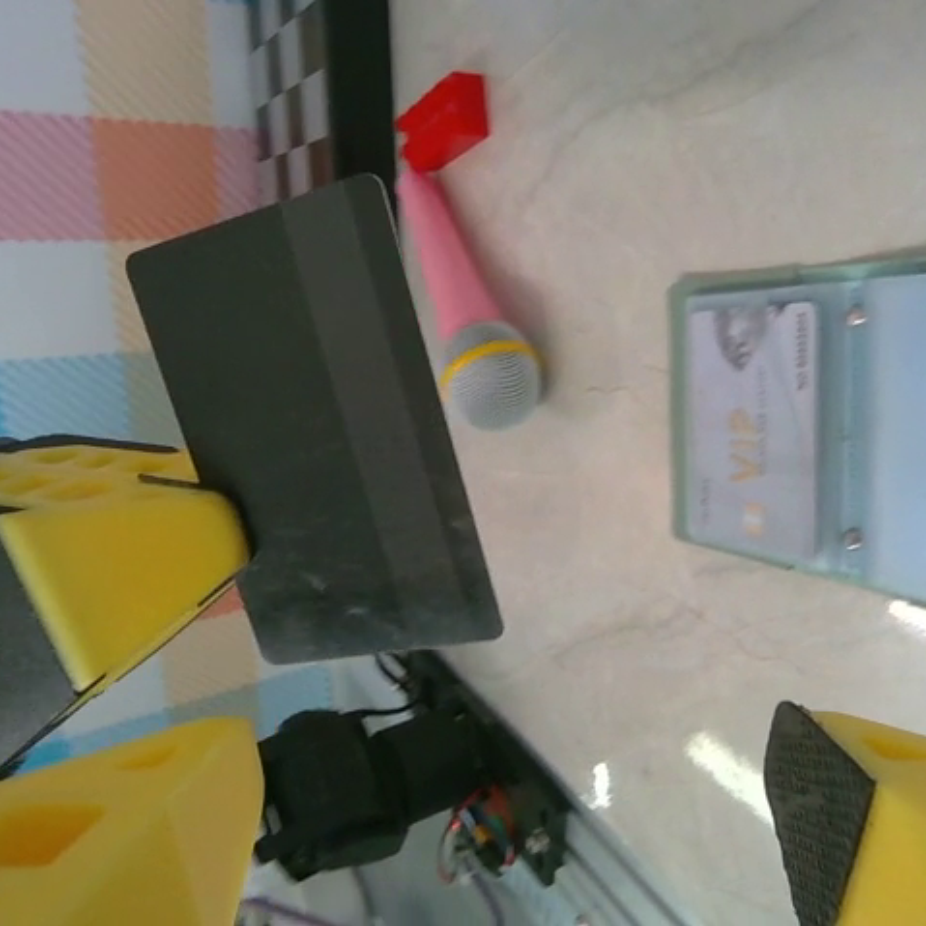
**Direction check: does moving the pink toy microphone to the pale card marked VIP mean going left or right in the image?
[A] left
[B] right**
B

**Is the red block seen at (443, 120) too wide for gripper fingers that max out at 3.4 inches?
[A] No
[B] Yes**
A

**In terms of the image's left and right, which way does the red block seen at (443, 120) go to reach the pale card marked VIP?
[A] right
[B] left**
A

**Say whether the red block seen at (443, 120) appears up or down from the pale card marked VIP in the image.
[A] up
[B] down**
A

**What is the depth of the pale card marked VIP relative to the red block seen at (443, 120), as seen from the camera: closer or farther?
[A] closer
[B] farther**
A

**quick one: in the image, would the pink toy microphone go down or up to get to the red block seen at (443, 120)?
[A] up
[B] down**
A

